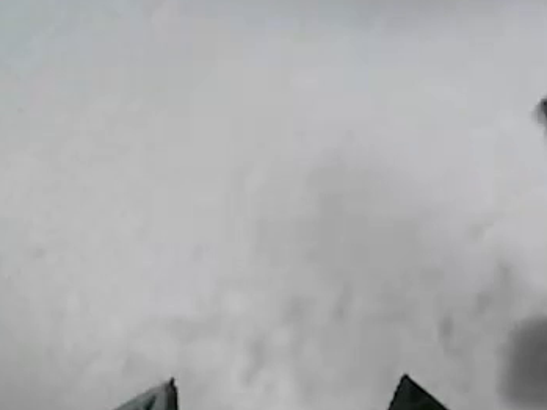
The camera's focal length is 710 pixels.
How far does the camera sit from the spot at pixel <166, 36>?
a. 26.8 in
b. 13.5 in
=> b.
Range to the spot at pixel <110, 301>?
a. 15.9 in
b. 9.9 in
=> b.
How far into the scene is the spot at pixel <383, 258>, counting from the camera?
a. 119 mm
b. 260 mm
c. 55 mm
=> b.
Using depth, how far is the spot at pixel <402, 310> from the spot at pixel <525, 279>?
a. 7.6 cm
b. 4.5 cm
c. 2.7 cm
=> b.
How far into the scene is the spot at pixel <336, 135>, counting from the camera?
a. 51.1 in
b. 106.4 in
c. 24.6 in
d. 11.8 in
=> d.
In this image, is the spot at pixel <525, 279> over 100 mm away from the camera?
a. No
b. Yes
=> b.
